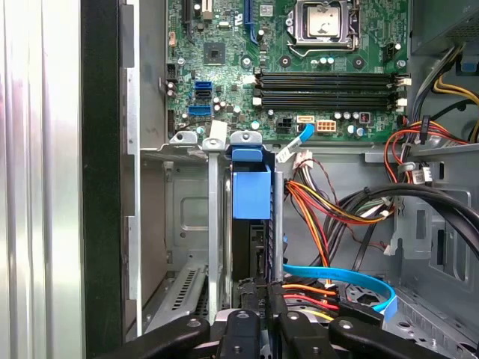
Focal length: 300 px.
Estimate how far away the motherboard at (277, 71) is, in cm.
31.0
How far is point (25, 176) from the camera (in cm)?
32.3
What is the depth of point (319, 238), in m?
0.255
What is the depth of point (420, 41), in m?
0.300
